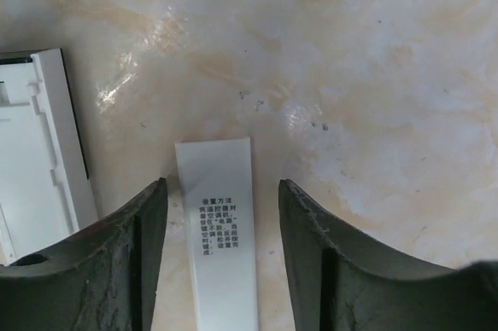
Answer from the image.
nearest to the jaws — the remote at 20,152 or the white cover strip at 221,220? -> the white cover strip
